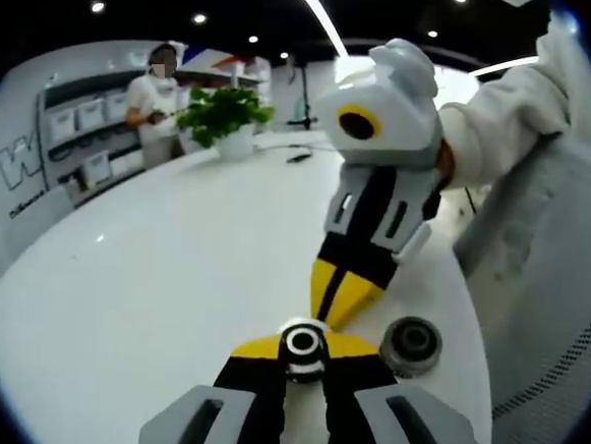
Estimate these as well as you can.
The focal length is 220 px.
Operator: Does pixel 463,342 fall at a range of less than 20 centimeters from the camera?
Robot: Yep
Operator: Does the wheel near 302,342 fall at a range of less than 5.3 centimeters from the camera?
Robot: Nope
Operator: Does pixel 365,137 fall at a range of less than 30 centimeters from the camera?
Robot: Yep
